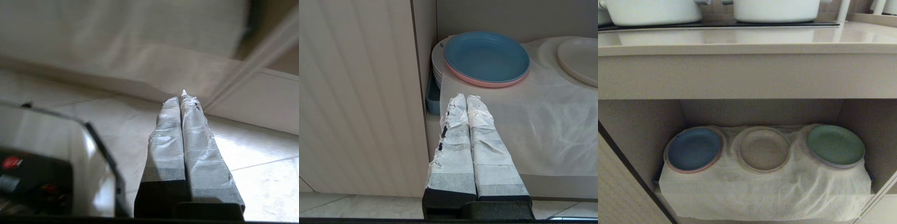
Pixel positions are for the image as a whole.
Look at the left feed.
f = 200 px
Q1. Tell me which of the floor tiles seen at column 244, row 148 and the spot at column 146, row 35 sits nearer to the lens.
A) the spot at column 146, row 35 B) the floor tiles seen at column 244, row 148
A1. A

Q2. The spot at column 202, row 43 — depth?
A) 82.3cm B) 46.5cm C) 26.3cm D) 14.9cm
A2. C

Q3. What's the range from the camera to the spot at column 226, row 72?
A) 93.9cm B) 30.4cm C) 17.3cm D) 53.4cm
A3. B

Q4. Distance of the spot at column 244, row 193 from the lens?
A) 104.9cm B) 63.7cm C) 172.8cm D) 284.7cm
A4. B

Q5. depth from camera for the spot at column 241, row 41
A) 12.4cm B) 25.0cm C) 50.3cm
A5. B

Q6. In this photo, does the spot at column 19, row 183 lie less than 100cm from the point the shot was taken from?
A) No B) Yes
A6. B

